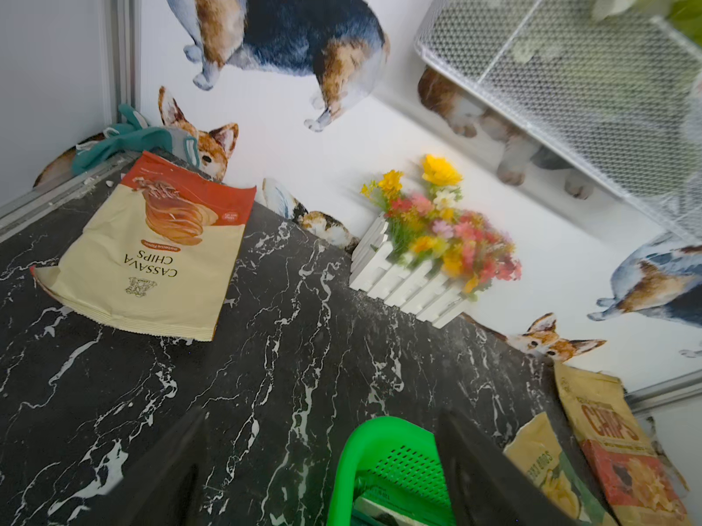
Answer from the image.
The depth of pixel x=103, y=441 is 25.7 cm.
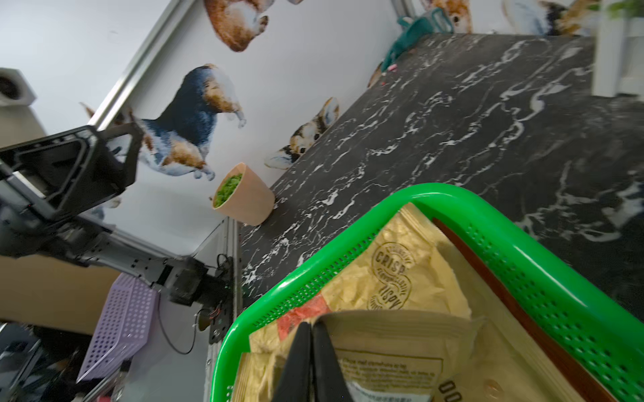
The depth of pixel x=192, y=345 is 54.8 cm.
